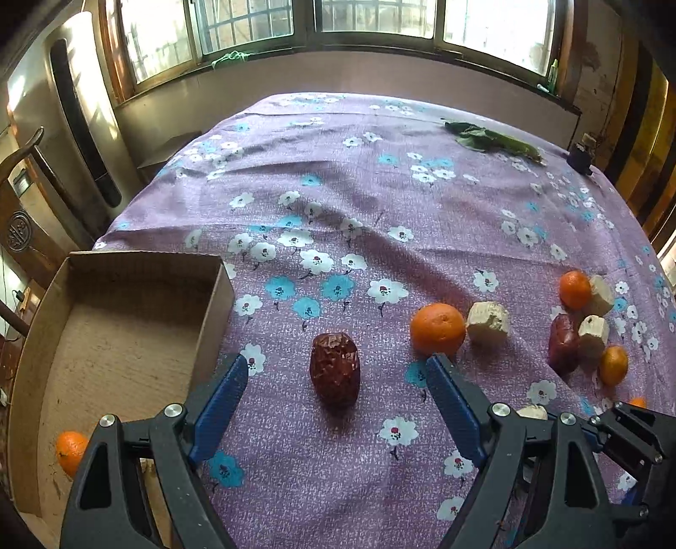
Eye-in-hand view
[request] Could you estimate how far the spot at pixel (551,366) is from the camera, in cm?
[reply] 13.0 centimeters, roughly.
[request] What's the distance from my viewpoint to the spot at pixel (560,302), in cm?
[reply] Somewhere near 16.6 centimeters.
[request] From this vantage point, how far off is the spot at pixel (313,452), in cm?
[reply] Estimated at 12.1 centimeters.
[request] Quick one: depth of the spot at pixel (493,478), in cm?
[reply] Roughly 4.2 centimeters from the viewpoint.
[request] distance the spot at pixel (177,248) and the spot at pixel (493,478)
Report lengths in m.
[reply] 0.261 meters or so.
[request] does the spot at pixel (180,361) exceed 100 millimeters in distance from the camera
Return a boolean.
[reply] true
